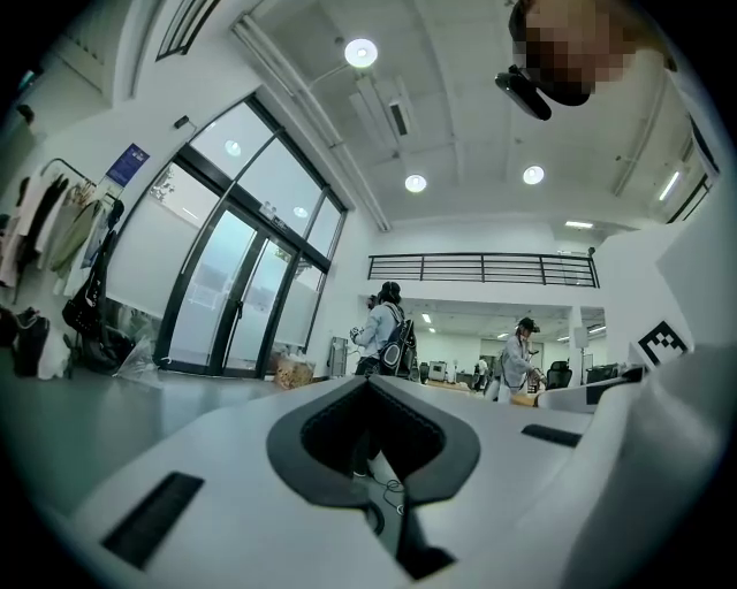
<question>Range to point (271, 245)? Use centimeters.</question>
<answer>Point (271, 245) sits 280.0 centimeters from the camera.</answer>
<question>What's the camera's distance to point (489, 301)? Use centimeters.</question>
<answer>From where the picture was taken, point (489, 301) is about 371.5 centimeters away.</answer>
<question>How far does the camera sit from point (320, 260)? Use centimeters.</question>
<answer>The camera sees point (320, 260) at a depth of 384.9 centimeters.</answer>
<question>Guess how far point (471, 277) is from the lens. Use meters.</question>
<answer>Measured from the camera, point (471, 277) is 4.138 meters away.</answer>
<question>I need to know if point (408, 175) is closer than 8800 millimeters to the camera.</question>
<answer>yes</answer>
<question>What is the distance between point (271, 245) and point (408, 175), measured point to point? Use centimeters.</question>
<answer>A string stretched from point (271, 245) to point (408, 175) would measure 433.3 centimeters.</answer>
